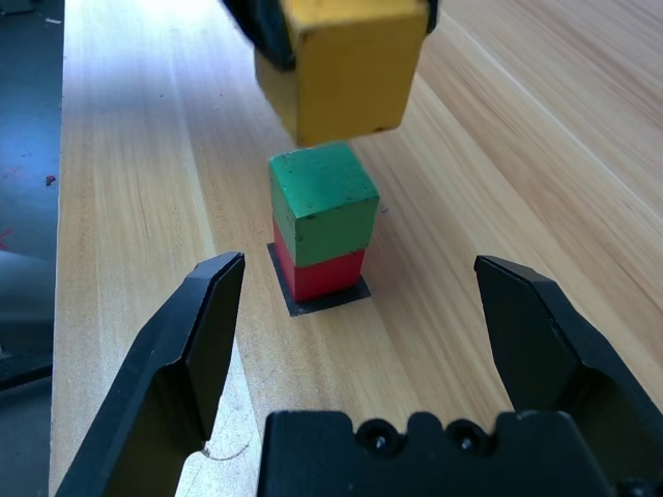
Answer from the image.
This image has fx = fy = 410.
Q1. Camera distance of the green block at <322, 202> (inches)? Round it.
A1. 7 inches

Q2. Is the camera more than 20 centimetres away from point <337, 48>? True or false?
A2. False

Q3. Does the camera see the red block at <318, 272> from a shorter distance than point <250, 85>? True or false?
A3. True

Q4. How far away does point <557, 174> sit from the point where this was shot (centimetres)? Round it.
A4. 31 centimetres

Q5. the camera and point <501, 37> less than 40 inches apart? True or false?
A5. True

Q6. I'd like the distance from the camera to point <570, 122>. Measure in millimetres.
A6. 353 millimetres

